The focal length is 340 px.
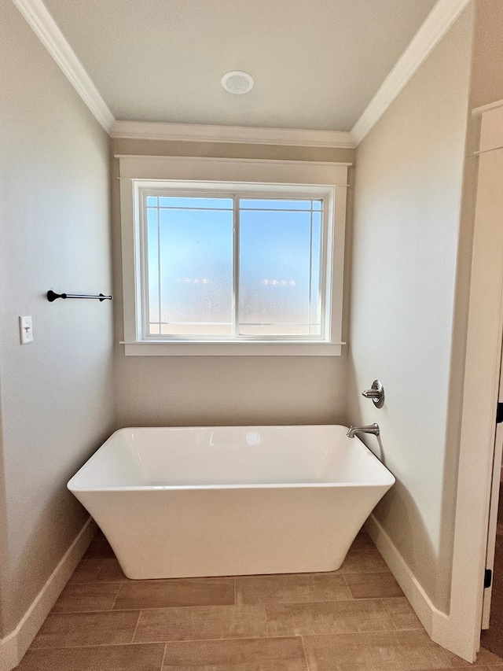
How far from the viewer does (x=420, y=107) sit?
1554 millimetres

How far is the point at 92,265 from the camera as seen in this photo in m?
2.00

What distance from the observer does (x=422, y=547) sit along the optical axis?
5.03 ft

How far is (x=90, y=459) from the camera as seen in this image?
1.81 metres

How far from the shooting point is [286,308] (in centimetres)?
255

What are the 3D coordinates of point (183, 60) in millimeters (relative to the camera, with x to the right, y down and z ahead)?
(-322, -1304, 1626)

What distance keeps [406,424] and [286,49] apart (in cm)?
183

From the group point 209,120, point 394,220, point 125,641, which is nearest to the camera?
point 125,641

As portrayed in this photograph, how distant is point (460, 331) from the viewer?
1.32 metres

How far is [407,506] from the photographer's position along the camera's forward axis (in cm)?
166

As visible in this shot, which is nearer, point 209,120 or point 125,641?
point 125,641

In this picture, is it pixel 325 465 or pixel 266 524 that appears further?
pixel 325 465

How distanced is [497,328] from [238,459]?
168 cm

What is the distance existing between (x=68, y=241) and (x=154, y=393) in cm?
114

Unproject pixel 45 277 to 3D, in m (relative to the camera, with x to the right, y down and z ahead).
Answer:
(-0.91, -0.26, 1.52)

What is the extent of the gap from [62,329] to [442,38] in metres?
2.07

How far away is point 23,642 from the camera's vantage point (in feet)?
4.45

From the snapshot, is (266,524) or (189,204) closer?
(266,524)

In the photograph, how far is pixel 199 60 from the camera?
1628 mm

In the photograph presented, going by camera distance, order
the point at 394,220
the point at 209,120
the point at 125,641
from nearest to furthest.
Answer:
the point at 125,641 → the point at 394,220 → the point at 209,120

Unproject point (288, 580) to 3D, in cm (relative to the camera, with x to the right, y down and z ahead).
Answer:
(18, 124, 173)

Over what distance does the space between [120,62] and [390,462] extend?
2436mm

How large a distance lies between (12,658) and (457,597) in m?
1.73
